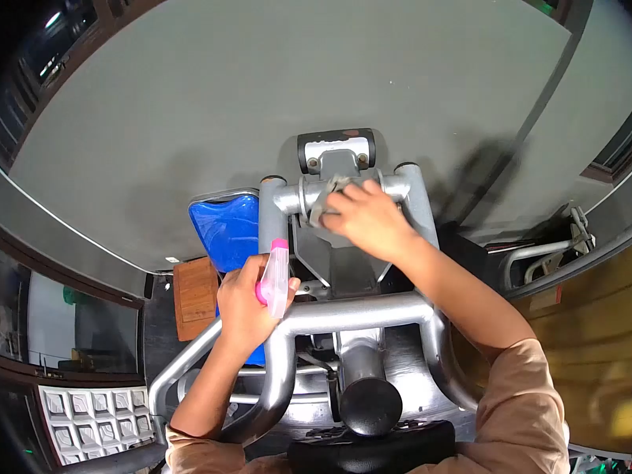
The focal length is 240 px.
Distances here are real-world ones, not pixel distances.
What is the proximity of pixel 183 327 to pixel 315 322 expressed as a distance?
1161 mm

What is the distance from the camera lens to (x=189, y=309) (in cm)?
117.0

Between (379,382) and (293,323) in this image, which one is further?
(293,323)

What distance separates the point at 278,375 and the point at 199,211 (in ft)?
2.204

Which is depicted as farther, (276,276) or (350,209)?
(350,209)

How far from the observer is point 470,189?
799 mm

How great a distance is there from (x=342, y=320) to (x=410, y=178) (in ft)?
0.840

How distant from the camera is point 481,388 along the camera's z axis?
10.16 inches

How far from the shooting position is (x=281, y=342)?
0.335 meters

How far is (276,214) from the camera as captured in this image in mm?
402

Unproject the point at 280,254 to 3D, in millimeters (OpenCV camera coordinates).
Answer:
(-40, 19, 270)

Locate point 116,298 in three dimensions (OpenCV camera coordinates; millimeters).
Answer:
(-1511, 425, 1316)

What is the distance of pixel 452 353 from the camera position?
0.964ft

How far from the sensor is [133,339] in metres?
1.340

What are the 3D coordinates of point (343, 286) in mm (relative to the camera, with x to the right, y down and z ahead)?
(91, 166, 803)

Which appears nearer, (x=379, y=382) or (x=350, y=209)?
(x=379, y=382)

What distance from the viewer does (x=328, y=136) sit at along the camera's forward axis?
516 millimetres

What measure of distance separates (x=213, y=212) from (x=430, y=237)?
0.710 metres

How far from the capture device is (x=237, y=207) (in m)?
0.792

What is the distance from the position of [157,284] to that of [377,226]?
1.884 m

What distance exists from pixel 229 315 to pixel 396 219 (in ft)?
0.834
